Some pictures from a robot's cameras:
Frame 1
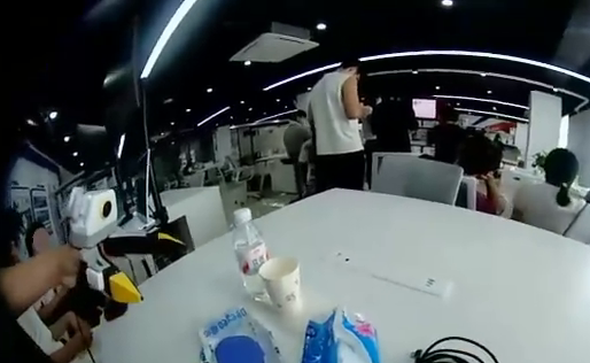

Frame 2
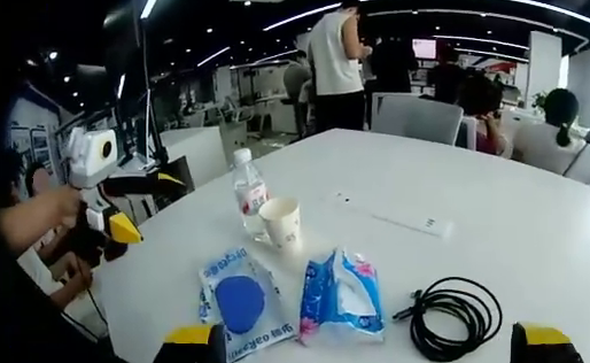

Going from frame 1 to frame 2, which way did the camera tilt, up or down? Down
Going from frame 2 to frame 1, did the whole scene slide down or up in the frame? Down
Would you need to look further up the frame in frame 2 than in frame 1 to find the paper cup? Yes
